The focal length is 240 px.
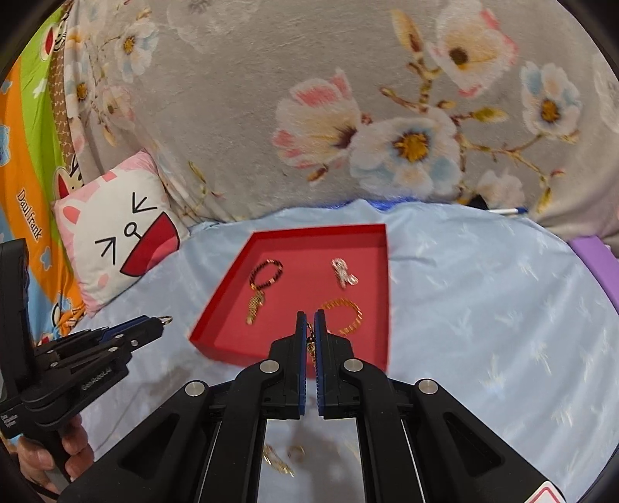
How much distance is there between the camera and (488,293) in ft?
0.90

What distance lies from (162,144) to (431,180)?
0.63m

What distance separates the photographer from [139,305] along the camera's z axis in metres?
0.42

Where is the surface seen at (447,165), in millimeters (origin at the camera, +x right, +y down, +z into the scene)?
(262, -182, 380)

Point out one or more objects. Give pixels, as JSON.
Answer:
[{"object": "loose chain", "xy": [276, 461]}]

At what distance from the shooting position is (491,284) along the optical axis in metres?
0.28

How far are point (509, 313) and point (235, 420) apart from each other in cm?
35.8

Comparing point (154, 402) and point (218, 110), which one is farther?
point (218, 110)

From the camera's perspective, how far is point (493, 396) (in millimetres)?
171

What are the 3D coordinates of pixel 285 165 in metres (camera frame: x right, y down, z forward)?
(-0.053, -0.196, 0.465)

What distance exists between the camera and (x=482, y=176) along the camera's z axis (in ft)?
1.21

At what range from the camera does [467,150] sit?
1.117ft

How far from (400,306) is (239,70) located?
472 millimetres

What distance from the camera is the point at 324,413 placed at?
2.51 inches

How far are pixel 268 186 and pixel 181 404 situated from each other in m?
0.51

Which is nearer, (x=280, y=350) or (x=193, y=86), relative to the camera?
(x=280, y=350)

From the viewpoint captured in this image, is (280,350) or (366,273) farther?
(366,273)

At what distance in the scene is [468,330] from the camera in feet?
0.82
